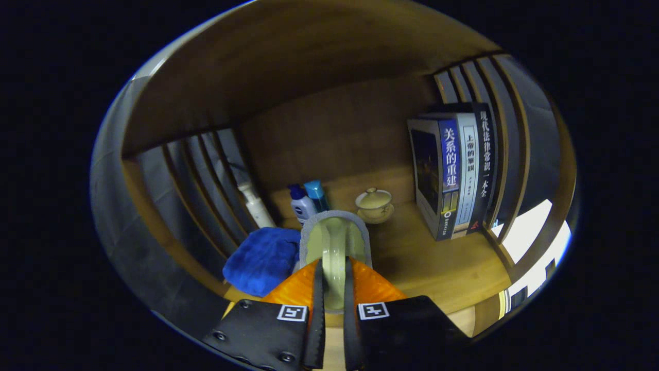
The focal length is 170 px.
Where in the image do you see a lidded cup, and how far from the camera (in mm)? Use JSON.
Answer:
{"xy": [374, 202], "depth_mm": 372}

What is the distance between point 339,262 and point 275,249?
0.704 feet

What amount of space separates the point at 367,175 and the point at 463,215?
27.1 centimetres

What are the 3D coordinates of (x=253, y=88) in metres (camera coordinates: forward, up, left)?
(0.213, 0.205, 0.140)

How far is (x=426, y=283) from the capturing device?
20.5 centimetres

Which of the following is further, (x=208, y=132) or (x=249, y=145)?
(x=249, y=145)

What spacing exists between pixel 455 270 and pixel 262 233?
41.4 cm

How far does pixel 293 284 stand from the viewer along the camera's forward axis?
0.09m

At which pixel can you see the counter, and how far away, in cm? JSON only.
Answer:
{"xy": [437, 263], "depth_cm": 23.4}

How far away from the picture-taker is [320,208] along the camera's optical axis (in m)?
0.40

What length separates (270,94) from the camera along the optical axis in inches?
10.87

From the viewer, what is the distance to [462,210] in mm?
232

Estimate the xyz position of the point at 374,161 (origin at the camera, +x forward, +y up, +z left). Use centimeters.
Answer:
(42.1, 9.1, -10.4)

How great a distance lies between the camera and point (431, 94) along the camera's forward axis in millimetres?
296

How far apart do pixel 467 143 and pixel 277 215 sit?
1.911ft

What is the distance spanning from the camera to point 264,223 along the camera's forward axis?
0.43 metres

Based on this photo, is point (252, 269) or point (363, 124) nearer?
point (252, 269)

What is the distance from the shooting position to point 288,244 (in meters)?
0.29

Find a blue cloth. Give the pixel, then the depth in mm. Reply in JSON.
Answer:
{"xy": [263, 260], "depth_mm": 281}

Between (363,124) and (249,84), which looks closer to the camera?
(249,84)
